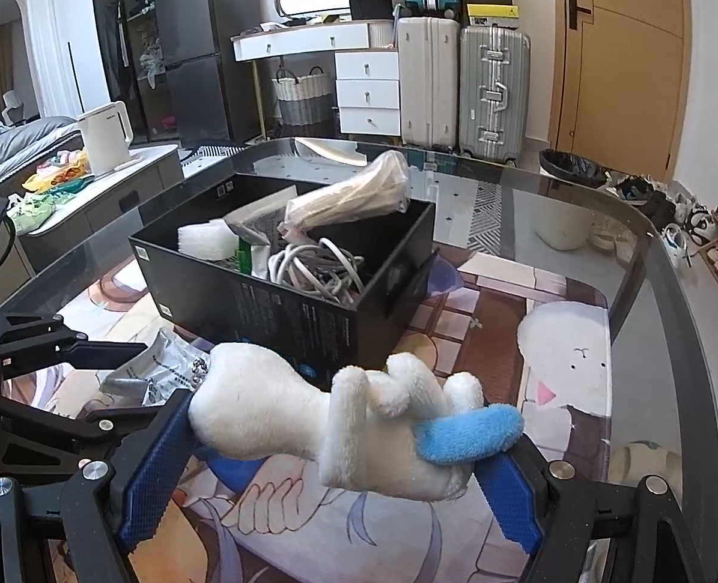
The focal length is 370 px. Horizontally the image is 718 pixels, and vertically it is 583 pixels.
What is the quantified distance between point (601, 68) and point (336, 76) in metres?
1.597

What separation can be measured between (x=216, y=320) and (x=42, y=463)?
138 millimetres

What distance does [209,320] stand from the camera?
22.2cm

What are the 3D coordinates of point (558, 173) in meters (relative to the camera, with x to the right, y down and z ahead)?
(0.619, -0.361, 0.977)

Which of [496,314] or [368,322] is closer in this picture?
[368,322]

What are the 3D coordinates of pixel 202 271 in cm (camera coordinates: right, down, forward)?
(-8.7, -1.2, 19.3)

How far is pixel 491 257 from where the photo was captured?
0.319 meters

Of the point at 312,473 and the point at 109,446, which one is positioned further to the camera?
the point at 312,473

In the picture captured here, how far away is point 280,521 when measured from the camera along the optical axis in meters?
0.148

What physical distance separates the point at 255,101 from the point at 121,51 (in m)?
1.295

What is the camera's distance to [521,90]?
145.4 cm

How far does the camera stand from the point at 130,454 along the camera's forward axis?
7.2 cm

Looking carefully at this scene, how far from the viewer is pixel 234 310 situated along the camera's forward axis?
0.200 m

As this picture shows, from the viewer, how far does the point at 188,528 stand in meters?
0.140

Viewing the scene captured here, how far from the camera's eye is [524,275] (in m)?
0.298

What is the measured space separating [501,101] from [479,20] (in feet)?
1.474

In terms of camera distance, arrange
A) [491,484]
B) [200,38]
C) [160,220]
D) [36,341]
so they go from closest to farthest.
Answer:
[491,484] < [36,341] < [160,220] < [200,38]

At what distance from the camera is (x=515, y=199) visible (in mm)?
473

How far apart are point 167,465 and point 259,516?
95mm

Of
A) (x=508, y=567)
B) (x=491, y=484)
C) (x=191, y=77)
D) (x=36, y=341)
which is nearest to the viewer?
(x=491, y=484)

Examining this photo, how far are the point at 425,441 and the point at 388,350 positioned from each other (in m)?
0.131

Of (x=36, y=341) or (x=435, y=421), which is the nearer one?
(x=435, y=421)

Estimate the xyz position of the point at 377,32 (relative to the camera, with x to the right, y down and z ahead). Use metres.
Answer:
(0.123, -1.327, 1.555)
